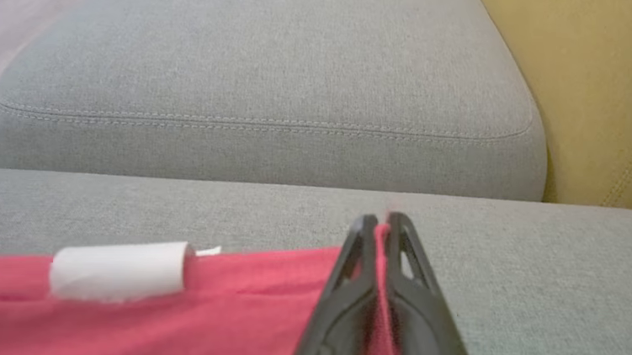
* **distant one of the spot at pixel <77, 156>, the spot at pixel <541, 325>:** The spot at pixel <77, 156>.
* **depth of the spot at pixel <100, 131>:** 15.0 in.
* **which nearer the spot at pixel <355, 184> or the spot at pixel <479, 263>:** The spot at pixel <479, 263>.
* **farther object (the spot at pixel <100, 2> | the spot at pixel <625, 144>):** The spot at pixel <100, 2>.
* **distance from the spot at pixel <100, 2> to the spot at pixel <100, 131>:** 8.0 in.
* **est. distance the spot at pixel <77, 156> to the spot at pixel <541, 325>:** 14.9 in.
